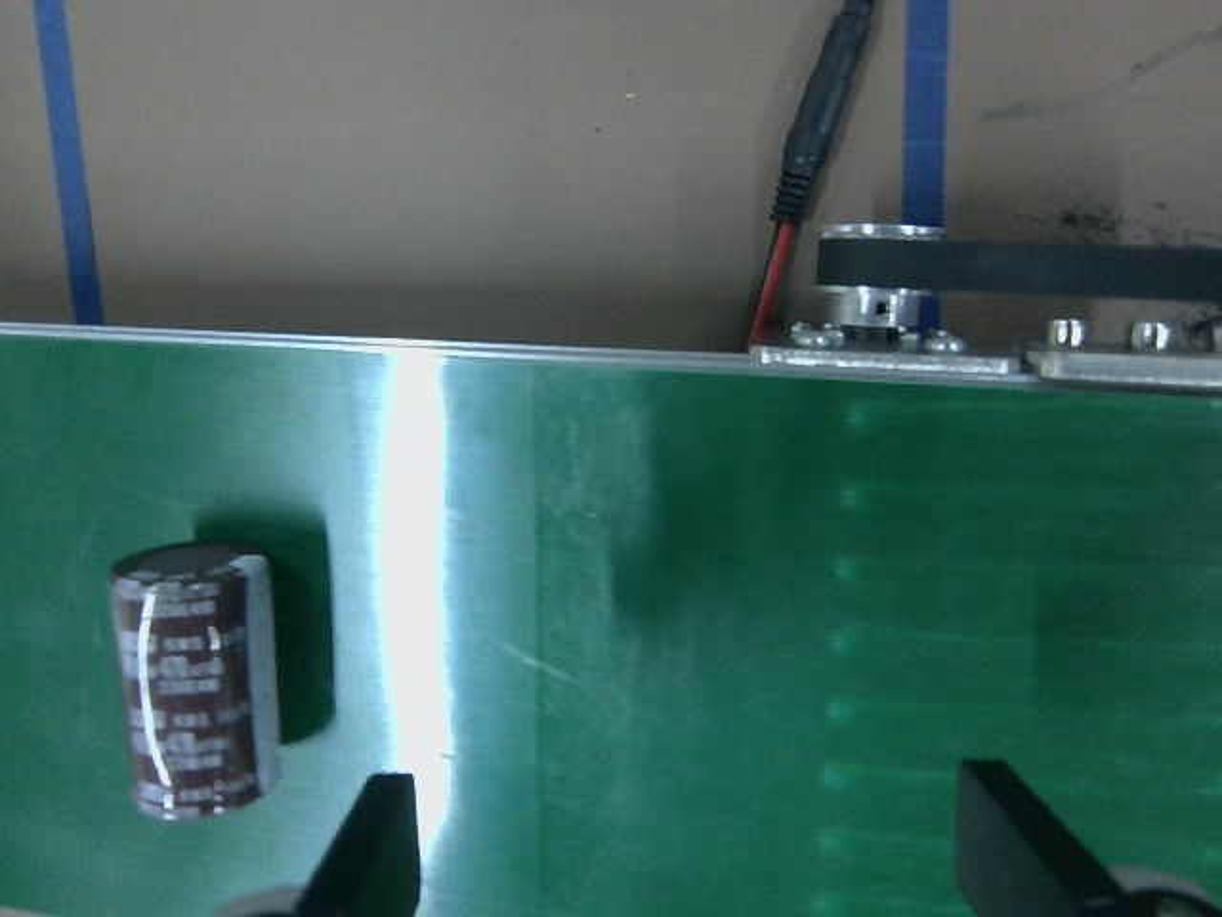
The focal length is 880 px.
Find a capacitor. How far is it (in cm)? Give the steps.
Pixel: (188, 602)
Edge pixels: (187, 543), (205, 816)
Span in the image = √((205 - 187)² + (816 - 543)²) = 274 px
Physical span ≈ 5.9 cm
Depth = focal length · physical span / span in the image = 880 · 5.9 / 274 = 18.9 cm
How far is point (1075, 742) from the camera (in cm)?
17.3
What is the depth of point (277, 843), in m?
0.212
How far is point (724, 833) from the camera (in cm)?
19.0
